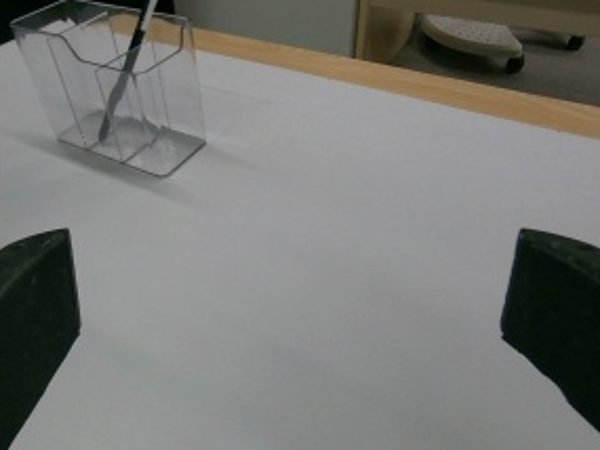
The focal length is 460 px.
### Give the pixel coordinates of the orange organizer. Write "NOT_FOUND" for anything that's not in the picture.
NOT_FOUND

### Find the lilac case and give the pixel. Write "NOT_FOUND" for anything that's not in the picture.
NOT_FOUND

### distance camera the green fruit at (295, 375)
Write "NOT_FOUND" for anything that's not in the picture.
NOT_FOUND

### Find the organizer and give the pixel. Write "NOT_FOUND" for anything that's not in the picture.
(161, 123)

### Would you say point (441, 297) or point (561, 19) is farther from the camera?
point (561, 19)

